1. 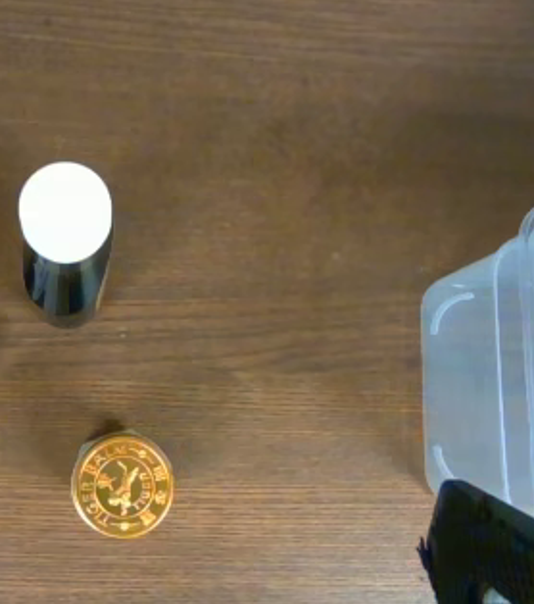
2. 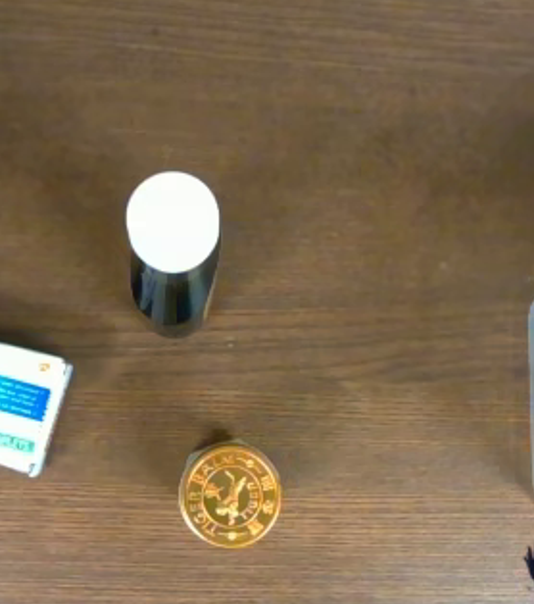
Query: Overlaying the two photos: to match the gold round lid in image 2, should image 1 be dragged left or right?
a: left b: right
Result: b
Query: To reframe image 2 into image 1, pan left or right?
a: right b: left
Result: a
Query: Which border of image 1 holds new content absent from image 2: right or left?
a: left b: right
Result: b
